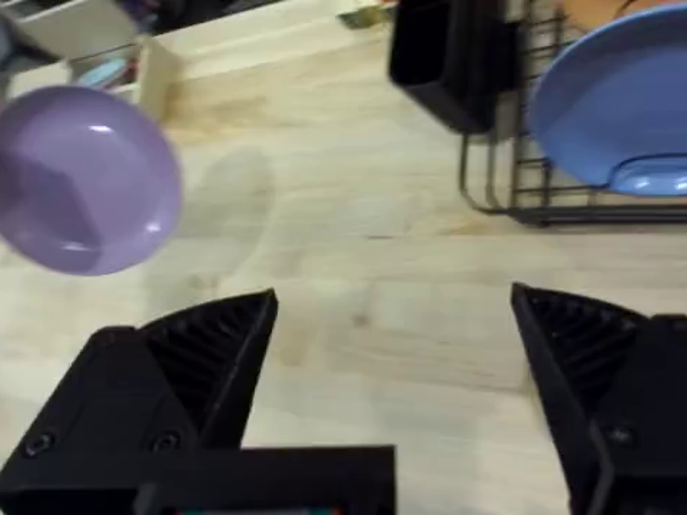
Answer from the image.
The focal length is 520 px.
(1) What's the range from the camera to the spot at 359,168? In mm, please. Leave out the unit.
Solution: 556
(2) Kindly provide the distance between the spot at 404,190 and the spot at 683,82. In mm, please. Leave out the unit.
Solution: 261
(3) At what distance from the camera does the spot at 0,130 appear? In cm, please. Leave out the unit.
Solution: 48.7
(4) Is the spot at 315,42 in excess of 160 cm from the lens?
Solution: no
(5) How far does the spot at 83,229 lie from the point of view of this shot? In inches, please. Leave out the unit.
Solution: 20.6
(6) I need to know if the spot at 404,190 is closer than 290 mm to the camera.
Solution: no
